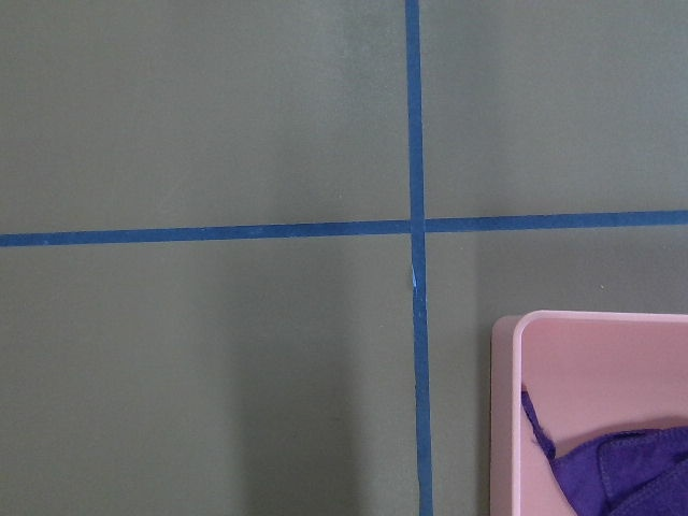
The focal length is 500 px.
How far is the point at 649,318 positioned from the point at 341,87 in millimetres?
256

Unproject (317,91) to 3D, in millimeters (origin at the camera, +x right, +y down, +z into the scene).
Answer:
(-21, -125, 377)

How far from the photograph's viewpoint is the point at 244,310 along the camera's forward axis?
1.226 ft

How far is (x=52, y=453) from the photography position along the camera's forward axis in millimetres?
380

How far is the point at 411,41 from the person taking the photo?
372 millimetres

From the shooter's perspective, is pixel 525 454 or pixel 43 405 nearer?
pixel 525 454

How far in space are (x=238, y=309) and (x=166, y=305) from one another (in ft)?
0.185

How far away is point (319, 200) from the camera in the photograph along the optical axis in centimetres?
37.3

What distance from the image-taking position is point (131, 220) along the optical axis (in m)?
0.386

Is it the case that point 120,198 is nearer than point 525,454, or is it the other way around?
point 525,454

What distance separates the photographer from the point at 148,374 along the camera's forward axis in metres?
0.377

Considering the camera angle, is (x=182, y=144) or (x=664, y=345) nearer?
(x=664, y=345)

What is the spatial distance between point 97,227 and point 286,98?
17.8cm

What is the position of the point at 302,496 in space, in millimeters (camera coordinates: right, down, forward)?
(-31, 175, 363)

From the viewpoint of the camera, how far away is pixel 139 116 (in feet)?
1.278

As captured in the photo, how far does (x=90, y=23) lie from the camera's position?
0.397 meters

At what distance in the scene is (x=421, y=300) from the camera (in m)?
0.362

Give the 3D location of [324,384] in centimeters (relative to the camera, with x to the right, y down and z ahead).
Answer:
(-1.6, 9.4, 36.5)

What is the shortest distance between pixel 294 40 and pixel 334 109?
63mm

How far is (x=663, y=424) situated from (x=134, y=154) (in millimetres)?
432

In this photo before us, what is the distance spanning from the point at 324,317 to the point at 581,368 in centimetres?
18.4
